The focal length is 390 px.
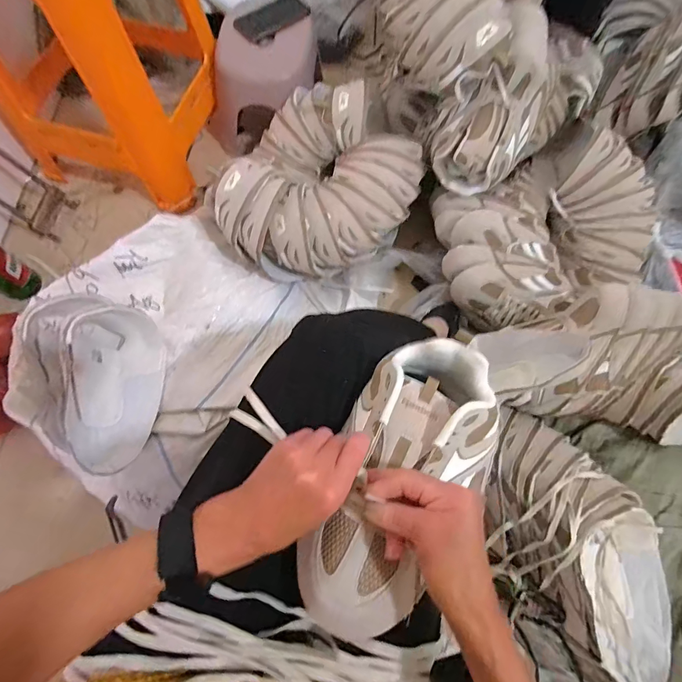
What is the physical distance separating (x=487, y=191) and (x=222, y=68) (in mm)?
631

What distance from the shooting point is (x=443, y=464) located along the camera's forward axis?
32.6cm

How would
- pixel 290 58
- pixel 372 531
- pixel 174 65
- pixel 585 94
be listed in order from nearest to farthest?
pixel 372 531 → pixel 585 94 → pixel 290 58 → pixel 174 65

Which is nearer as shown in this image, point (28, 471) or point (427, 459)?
point (427, 459)

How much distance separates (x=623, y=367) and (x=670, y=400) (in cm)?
8.4

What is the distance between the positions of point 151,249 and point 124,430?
32.7 cm

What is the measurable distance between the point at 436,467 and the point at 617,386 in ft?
1.35

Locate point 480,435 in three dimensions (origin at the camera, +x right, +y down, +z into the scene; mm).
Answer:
(125, 84, 345)

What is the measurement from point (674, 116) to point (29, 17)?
4.519 ft

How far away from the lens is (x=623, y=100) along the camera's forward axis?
89.8 centimetres

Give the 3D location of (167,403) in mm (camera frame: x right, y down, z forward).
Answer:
(-275, 100, 612)

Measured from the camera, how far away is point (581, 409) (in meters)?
0.58

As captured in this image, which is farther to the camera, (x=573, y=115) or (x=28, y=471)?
(x=573, y=115)

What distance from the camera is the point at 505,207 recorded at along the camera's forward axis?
0.72 m

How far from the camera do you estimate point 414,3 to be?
591mm

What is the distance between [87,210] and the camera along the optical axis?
843mm

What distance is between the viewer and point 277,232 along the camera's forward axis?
0.67 metres

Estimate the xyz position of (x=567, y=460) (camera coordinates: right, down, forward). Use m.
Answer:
(0.332, 0.175, 0.567)

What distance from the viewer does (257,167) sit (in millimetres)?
656

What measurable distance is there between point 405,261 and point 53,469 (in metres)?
0.77

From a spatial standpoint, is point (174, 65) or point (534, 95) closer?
point (534, 95)

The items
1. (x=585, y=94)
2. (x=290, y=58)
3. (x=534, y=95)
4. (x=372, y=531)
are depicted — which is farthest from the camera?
(x=290, y=58)

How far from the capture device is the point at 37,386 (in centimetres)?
54.9
